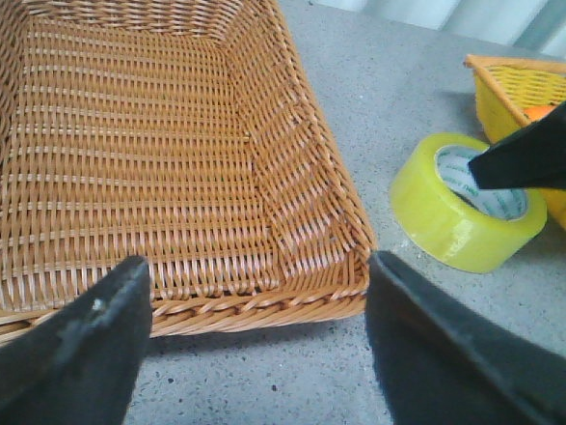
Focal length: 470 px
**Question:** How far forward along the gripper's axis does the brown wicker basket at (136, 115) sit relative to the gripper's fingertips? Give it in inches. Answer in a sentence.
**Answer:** Only counting the approach direction, the brown wicker basket at (136, 115) is forward of the fingertip plane by 9.9 in.

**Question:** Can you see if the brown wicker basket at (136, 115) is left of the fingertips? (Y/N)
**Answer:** Y

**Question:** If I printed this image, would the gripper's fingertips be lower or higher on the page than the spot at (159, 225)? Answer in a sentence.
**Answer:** The gripper's fingertips are lower in the image.

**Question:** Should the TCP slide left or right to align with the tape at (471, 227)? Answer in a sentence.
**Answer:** To line up with the tape at (471, 227), the gripper must shift right.

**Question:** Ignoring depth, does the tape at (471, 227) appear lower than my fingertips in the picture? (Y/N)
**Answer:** N.

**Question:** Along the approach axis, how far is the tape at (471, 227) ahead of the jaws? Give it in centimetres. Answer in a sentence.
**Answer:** In the gripper's forward direction, the gap from the tips to the tape at (471, 227) measures 21.4 cm.

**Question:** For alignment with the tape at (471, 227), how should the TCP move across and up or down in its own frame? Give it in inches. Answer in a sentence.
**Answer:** To line the gripper up with the tape at (471, 227) in its own frame, it should move 6.2 in right and 3.4 in down.

